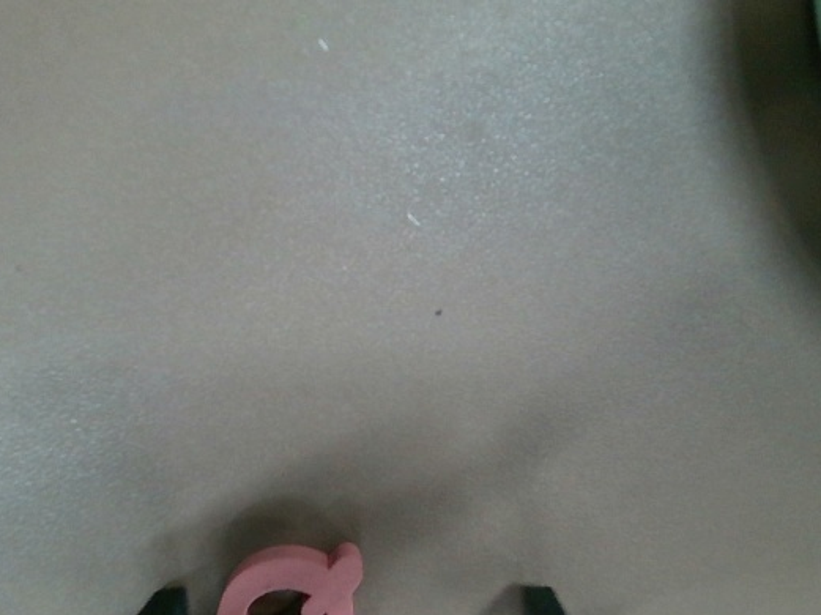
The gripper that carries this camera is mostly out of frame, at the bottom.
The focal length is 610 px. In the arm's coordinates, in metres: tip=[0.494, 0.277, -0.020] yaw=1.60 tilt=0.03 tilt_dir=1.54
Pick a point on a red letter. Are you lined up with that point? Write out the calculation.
Red letter: at (289, 614)
Spot straight below the gripper: (356, 603)
Gap right in the picture ≈ -0.016 m
Gap up in the picture ≈ 0.004 m
Picture right, in the arm's axes = (cos(yaw), sin(yaw)) = (cos(1.60), sin(1.60)) = (-0.029, 1.000)
Picture up, in the arm's axes = (-sin(yaw), cos(yaw)) = (-1.000, -0.029)
Move = gap right * picture right + gap up * picture up = -0.016 * (-0.029, 1.000) + 0.004 * (-1.000, -0.029) = (-0.004, -0.016) m
Target = tip + move = (0.494, 0.277) + (-0.004, -0.016) = (0.490, 0.261) m
Distance to move = sqrt((-0.004)^2 + (-0.016)^2) = 0.016 m
Lined up (within 0.02 m)? 0.016 < 0.02, so yes
